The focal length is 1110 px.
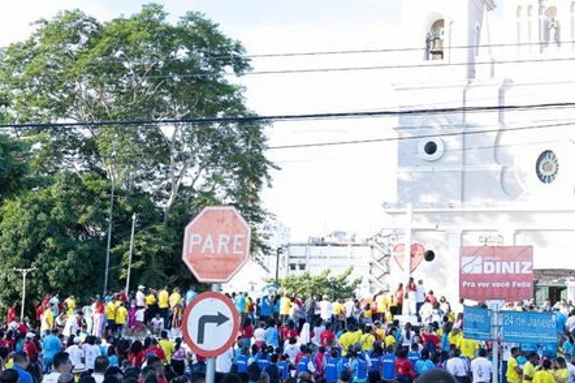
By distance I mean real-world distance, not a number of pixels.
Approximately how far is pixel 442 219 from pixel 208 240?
126 ft

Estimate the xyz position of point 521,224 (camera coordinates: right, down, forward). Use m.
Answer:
(9.64, 1.35, 46.82)

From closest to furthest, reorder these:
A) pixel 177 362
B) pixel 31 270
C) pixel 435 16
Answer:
pixel 177 362 → pixel 31 270 → pixel 435 16

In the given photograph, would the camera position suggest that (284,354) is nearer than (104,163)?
Yes

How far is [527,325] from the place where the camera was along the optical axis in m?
16.9

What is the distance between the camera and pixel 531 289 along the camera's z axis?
23.3m

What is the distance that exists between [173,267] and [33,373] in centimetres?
3199

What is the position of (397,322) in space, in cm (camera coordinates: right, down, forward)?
(285, 339, 2943)

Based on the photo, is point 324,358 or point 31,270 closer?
point 324,358

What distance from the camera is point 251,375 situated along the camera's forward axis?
38.9 feet

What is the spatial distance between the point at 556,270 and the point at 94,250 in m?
18.3

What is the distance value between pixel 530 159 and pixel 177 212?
15229 millimetres

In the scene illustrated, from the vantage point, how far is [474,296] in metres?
23.2

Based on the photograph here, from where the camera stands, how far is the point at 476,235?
1858 inches

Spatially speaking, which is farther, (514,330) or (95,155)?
(95,155)

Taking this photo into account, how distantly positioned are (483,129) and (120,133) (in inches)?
619

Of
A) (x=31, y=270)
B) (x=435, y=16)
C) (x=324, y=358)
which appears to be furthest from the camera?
(x=435, y=16)

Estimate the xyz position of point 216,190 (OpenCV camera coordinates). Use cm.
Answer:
(-294, -3, 4607)

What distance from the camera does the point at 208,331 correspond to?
9122 mm

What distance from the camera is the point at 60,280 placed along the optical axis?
42.4 m

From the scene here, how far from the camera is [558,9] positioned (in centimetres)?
5109

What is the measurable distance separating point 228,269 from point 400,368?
29.9 ft

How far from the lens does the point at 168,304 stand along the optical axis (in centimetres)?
3371
